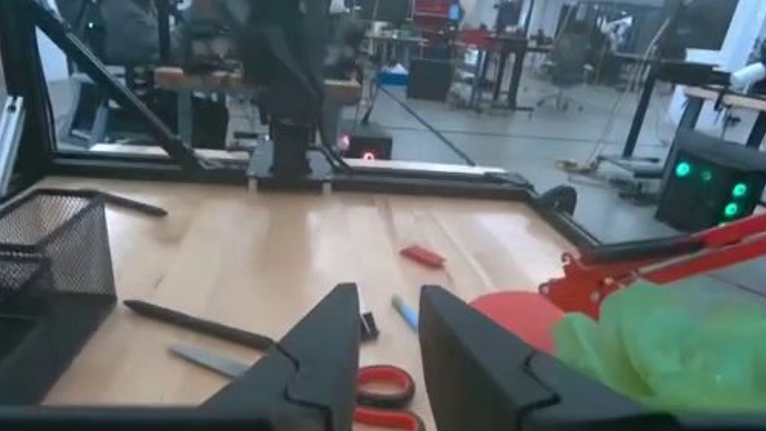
Quick sanity check: is the red-handled scissors at 389,428 closer than 30 cm to the end effector tips? Write 1 for yes and 0 for no.
1
